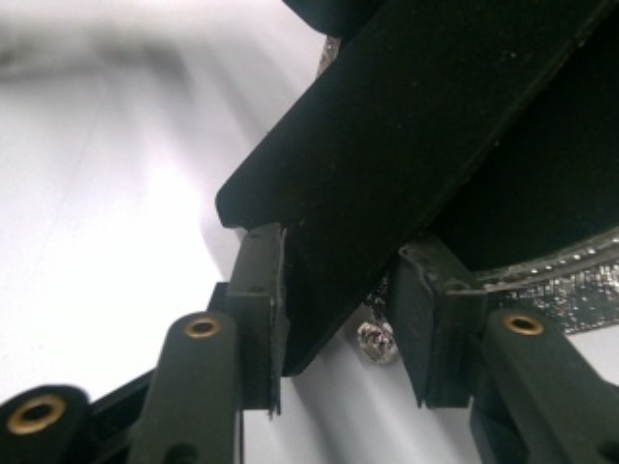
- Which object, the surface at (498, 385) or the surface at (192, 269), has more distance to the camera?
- Probably the surface at (192, 269).
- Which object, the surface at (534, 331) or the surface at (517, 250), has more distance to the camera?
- Probably the surface at (517, 250).
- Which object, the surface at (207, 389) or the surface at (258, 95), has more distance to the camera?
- Probably the surface at (258, 95).
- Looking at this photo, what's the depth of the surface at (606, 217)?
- 79 mm.
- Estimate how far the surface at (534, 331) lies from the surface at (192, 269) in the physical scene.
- ~110 mm
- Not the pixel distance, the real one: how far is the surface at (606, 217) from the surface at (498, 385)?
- roughly 40 mm
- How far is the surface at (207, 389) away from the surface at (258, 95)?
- 178 mm or so.
